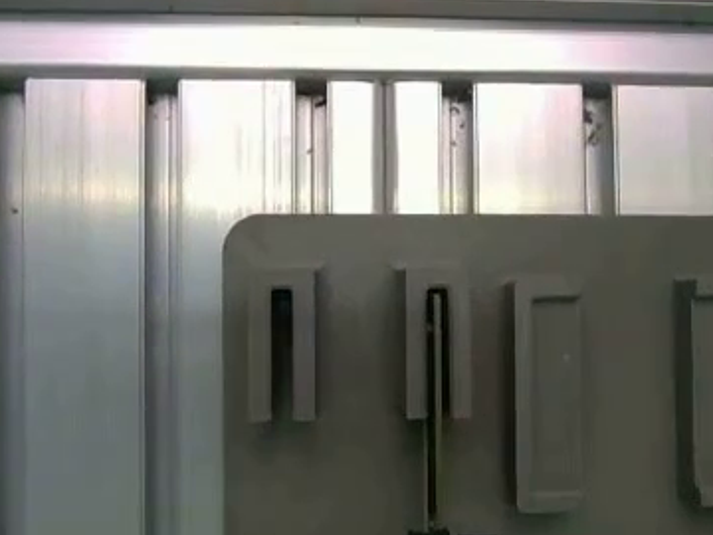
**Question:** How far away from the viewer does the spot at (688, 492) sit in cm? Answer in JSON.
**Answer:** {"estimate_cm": 20.3}

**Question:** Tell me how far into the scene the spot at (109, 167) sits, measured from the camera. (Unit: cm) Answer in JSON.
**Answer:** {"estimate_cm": 21.2}

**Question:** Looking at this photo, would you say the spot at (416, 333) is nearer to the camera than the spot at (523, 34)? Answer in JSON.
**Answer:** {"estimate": true}

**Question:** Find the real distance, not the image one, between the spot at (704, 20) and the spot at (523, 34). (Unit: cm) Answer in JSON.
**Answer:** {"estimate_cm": 5.5}

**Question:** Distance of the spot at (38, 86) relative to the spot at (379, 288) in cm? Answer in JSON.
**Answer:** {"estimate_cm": 10.5}

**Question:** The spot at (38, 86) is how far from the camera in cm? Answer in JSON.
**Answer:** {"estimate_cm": 21.2}

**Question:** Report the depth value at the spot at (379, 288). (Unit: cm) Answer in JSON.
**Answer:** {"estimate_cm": 20.4}

